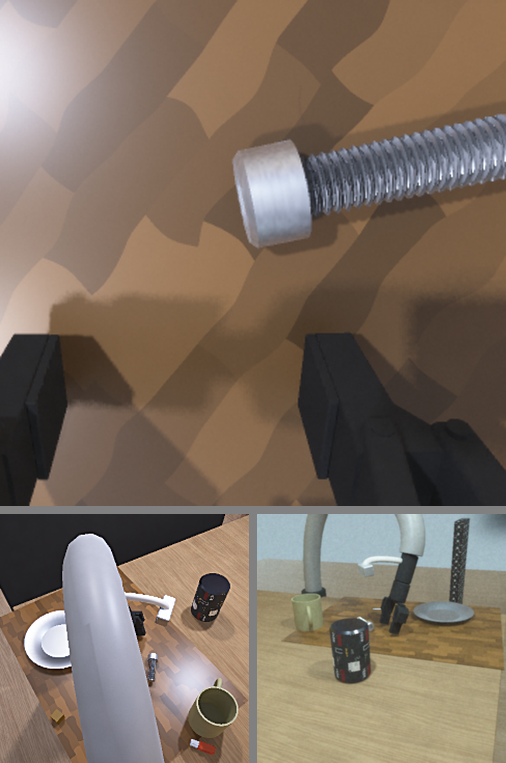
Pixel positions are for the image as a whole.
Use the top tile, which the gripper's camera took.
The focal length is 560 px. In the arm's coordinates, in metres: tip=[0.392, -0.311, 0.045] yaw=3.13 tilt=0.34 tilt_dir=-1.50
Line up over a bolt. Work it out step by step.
Bolt: at (368, 173)
Where the gripper would land: (183, 359)
Error right in the image ≈ 0.043 m
Error up in the image ≈ 0.052 m
Image right, in the arm's axes = (cos(yaw), sin(yaw)) = (cos(3.13), sin(3.13)) = (-1.000, 0.012)
Image up, in the arm's axes = (-sin(yaw), cos(yaw)) = (-0.012, -1.000)
Move = error right × image right + error up × image up = 0.043 × (-1.000, 0.012) + 0.052 × (-0.012, -1.000) = (-0.044, -0.051) m
Goal = tip + move = (0.392, -0.311) + (-0.044, -0.051) = (0.348, -0.362) m
Length of the move = √((-0.044)² + (-0.051)²) = 0.067 m
Lined up before moving (within 0.02 m)? 0.067 ≥ 0.02, so no
